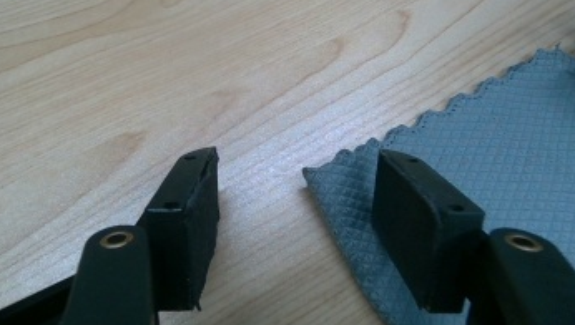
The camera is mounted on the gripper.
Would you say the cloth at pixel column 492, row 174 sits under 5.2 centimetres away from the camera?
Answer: no
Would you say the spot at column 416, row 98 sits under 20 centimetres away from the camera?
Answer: yes
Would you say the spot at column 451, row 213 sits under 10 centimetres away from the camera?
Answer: yes
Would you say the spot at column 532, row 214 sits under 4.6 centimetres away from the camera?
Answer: no
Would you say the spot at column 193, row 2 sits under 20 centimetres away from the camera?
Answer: yes
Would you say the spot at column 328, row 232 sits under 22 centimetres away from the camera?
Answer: yes
